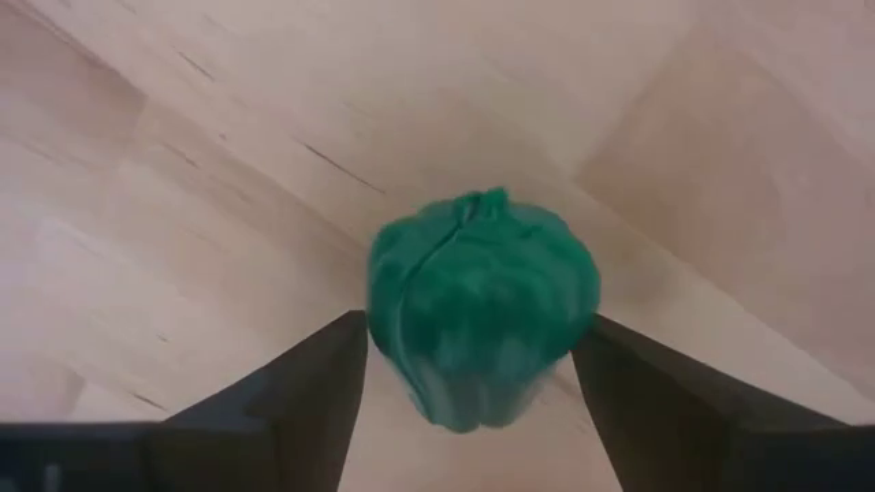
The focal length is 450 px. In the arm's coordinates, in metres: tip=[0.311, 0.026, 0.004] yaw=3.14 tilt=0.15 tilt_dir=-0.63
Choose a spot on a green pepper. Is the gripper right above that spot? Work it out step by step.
Green pepper: pixel (481, 313)
Going straight down, the gripper lands at: (476, 324)
Offset right in the picture ≈ 0.001 m
Offset up in the picture ≈ 0.013 m
Picture right, in the arm's axes = (cos(yaw), sin(yaw)) = (cos(3.14), sin(3.14)) = (-1.000, 0.002)
Picture up, in the arm's axes = (-sin(yaw), cos(yaw)) = (-0.002, -1.000)
Move = offset right × picture right + offset up × picture up = 0.001 × (-1.000, 0.002) + 0.013 × (-0.002, -1.000) = (-0.001, -0.013) m
New position = tip + move = (0.311, 0.026) + (-0.001, -0.013) = (0.310, 0.013) m
Length of the move = √((-0.001)² + (-0.013)²) = 0.013 m
Lined up (within 0.02 m)? 0.013 < 0.02, so yes
